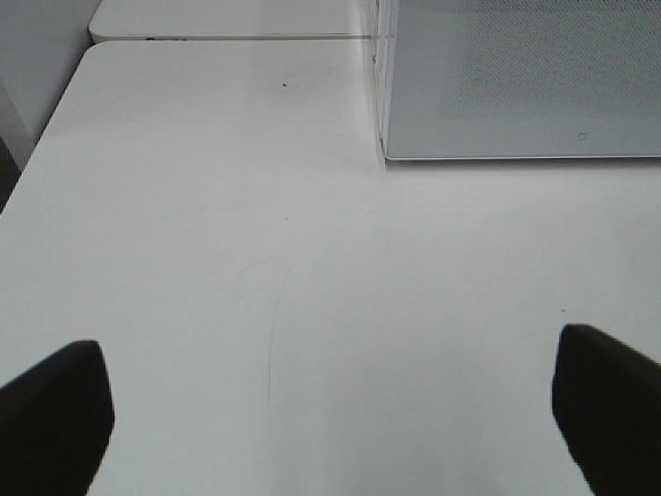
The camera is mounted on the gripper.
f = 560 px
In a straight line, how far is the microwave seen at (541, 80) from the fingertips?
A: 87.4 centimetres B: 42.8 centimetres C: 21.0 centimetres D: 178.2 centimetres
B
